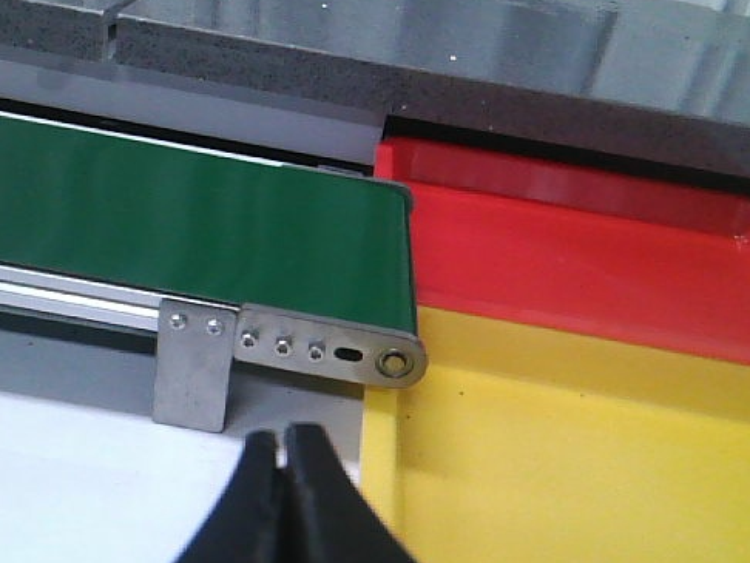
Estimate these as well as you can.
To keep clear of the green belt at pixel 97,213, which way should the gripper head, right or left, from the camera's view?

right

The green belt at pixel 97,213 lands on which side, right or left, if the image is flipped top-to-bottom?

left

